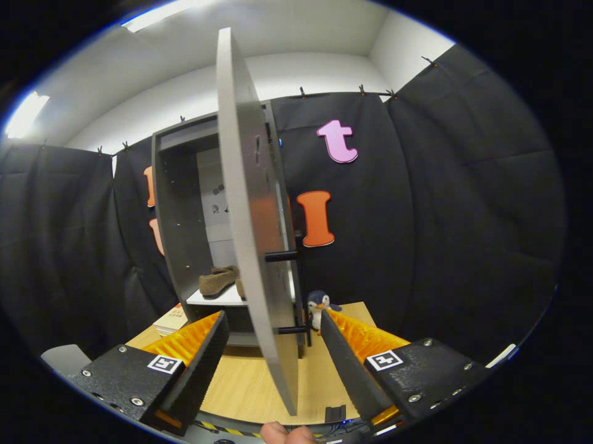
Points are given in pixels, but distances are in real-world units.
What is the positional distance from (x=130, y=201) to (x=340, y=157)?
127.5 centimetres

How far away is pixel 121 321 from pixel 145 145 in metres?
1.311

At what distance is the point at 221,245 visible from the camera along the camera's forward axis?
763 millimetres

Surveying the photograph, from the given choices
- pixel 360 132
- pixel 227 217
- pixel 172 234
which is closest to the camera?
pixel 172 234

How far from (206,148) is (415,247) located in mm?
1149

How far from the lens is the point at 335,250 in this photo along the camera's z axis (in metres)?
0.996

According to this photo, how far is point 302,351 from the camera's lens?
1.886ft

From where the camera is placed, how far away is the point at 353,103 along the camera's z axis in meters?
0.920

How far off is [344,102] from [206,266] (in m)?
1.167

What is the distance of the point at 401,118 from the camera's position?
0.869m

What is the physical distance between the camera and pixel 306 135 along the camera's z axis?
0.951m

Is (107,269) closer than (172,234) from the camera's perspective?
No

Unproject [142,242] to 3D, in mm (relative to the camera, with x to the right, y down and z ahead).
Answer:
(-938, 138, 981)

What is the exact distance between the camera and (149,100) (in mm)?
1073

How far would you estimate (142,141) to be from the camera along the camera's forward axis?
0.951 meters

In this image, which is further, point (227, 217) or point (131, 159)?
point (131, 159)

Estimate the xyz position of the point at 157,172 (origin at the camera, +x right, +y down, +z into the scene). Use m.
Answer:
(-0.404, -0.176, 0.479)
